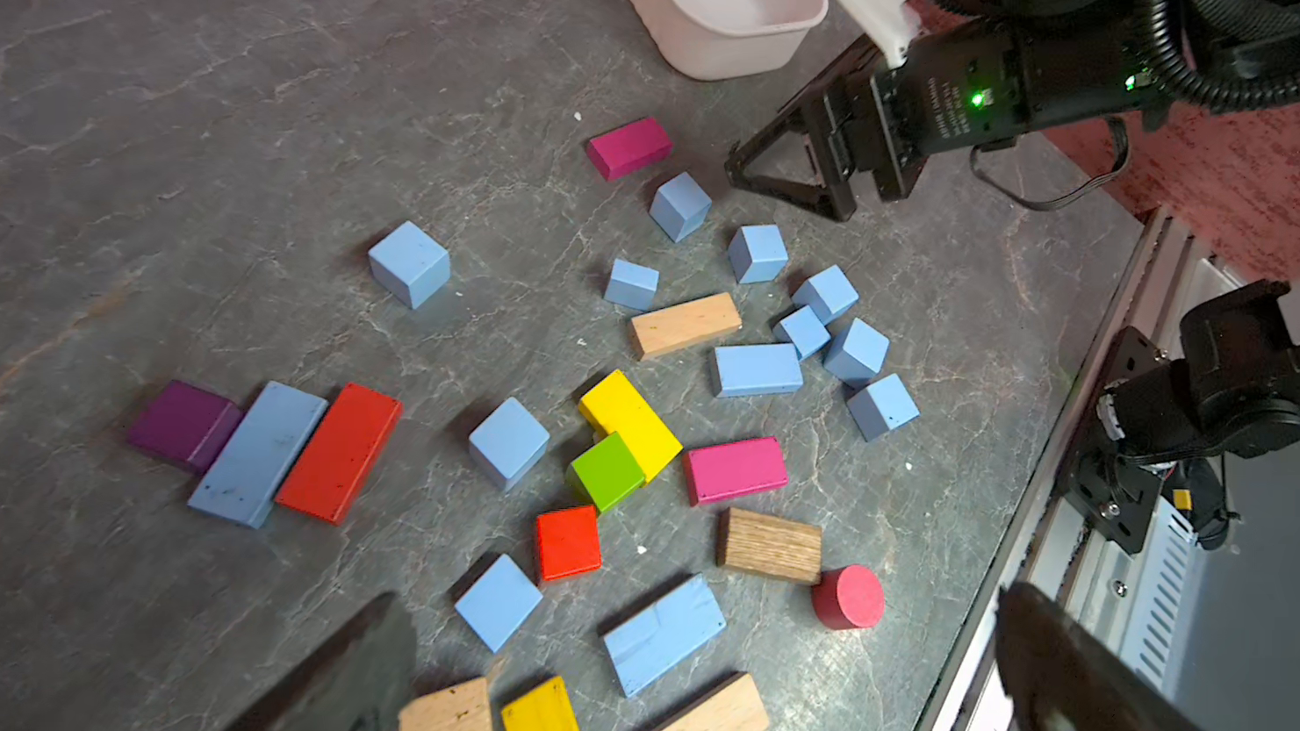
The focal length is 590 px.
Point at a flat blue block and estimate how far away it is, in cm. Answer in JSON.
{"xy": [662, 635], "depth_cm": 30.3}
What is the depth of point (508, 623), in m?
0.284
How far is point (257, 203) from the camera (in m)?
0.355
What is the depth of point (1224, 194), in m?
0.636
